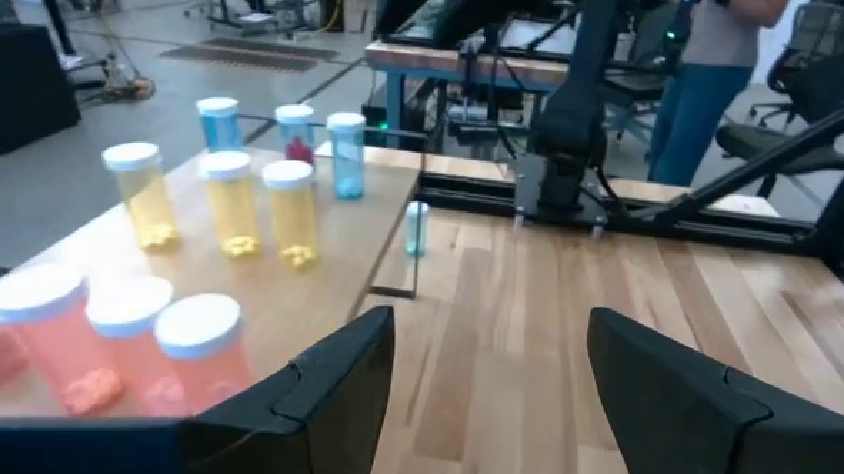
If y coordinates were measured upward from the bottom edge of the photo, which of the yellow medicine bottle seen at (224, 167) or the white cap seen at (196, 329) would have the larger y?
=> The yellow medicine bottle
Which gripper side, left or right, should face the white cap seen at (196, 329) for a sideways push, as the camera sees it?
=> Left
